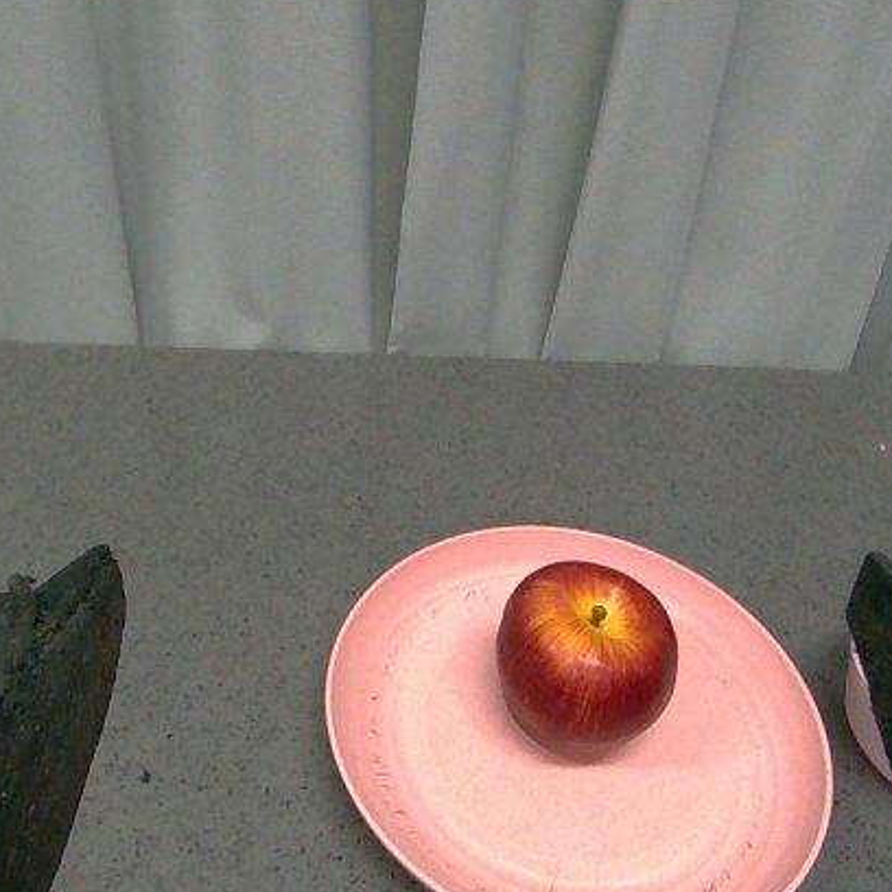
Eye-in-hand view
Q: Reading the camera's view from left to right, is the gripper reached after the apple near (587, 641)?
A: no
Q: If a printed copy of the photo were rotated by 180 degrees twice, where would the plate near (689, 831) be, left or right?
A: right
